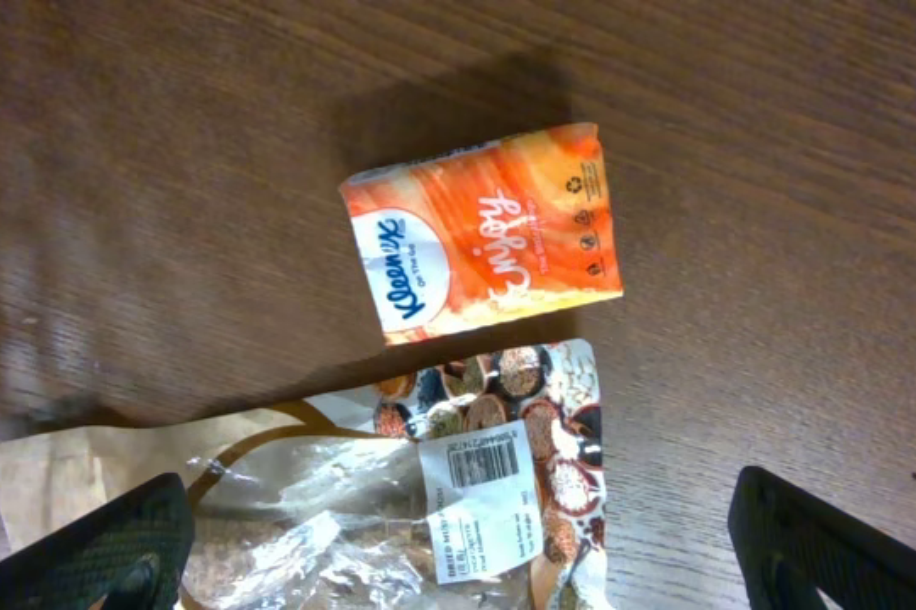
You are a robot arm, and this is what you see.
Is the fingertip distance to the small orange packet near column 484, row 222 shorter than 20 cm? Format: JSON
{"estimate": true}
